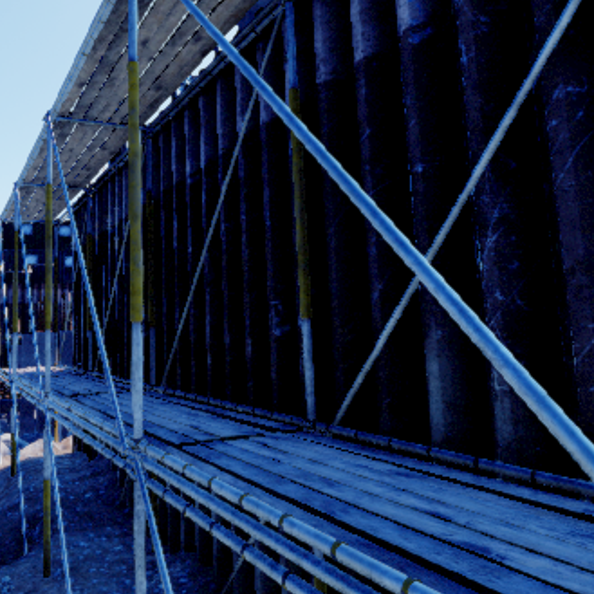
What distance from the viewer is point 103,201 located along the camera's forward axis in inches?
440

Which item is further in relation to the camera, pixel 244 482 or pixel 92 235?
pixel 92 235

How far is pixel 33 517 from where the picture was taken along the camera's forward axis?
940 cm

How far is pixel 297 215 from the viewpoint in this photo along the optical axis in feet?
16.5

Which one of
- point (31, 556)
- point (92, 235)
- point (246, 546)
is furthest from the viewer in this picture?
point (92, 235)

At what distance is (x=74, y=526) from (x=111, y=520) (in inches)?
22.7

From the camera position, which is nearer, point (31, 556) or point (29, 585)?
point (29, 585)

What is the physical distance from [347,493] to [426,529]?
22.9 inches

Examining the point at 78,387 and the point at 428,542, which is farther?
the point at 78,387

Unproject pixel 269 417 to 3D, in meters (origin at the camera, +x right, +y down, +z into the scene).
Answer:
(-0.32, 1.20, 5.99)

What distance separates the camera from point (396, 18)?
14.4 ft

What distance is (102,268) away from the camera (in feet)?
37.7

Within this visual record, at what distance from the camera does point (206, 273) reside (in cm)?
696

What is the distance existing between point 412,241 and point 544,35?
60.7 inches

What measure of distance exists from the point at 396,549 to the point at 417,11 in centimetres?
344

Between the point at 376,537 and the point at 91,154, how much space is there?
882cm

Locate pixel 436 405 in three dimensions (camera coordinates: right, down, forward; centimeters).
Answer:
(85, 68, 401)

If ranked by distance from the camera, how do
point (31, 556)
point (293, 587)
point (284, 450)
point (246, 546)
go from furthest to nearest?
point (31, 556) > point (284, 450) > point (246, 546) > point (293, 587)

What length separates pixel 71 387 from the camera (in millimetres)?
8723

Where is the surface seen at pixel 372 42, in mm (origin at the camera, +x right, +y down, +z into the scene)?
(558, -1986, 4496)

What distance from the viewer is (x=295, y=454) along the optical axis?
4.02 metres

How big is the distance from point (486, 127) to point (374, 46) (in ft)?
4.48

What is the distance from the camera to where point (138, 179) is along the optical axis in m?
4.21
